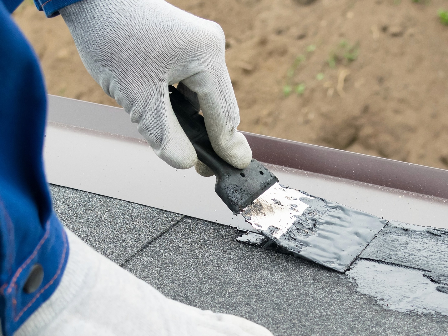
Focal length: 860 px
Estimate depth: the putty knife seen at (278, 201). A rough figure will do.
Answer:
It's roughly 67 centimeters from the lens.
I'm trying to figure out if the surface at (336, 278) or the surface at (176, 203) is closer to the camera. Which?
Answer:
Should be the surface at (336, 278).
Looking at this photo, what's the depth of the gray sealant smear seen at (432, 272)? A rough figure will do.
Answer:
63 centimeters or so.
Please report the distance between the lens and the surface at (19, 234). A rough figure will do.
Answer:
Roughly 42 centimeters from the viewpoint.
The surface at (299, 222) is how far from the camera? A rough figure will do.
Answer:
It's about 66 centimeters away.
